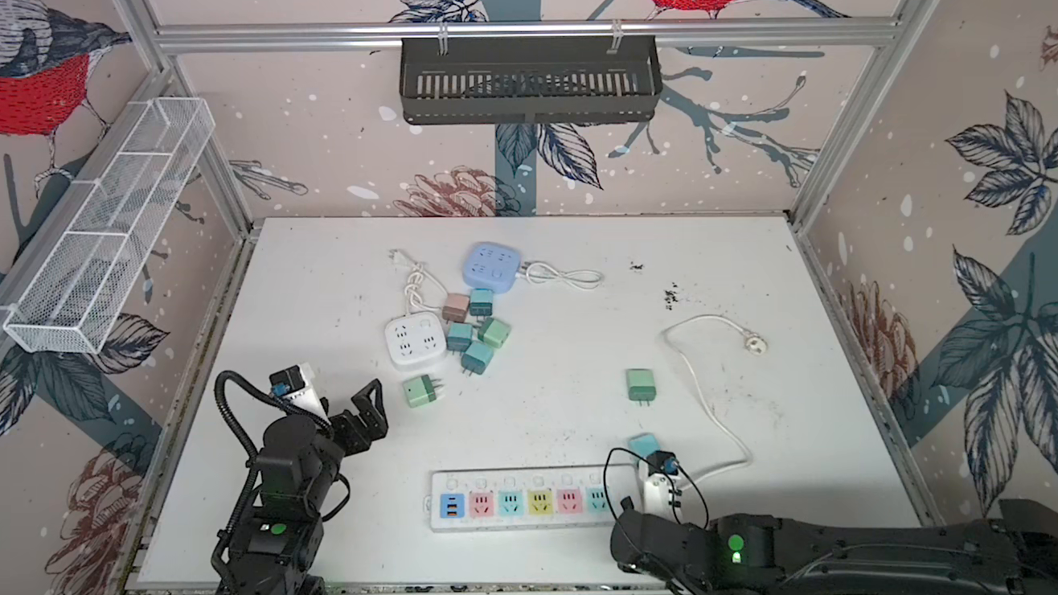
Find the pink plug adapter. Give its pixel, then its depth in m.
(457, 303), 1.079 m
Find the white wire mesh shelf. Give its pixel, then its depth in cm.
(74, 298), 71.9 cm
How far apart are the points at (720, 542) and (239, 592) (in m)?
0.476
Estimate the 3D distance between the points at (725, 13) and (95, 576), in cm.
127.1
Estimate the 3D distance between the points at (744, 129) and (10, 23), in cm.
114.0
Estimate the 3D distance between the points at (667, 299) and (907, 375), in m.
0.394
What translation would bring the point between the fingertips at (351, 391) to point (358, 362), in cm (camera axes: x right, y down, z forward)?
-2.8, -1.7, 16.8
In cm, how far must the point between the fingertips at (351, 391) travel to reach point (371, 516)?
18.4
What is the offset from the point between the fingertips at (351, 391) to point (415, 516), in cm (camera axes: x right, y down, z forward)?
9.4, 17.9, -0.7
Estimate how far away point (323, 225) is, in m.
1.244
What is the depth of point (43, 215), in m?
0.738
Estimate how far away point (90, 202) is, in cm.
77.0
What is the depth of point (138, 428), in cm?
92.6
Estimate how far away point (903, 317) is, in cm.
95.5
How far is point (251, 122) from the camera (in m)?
1.099
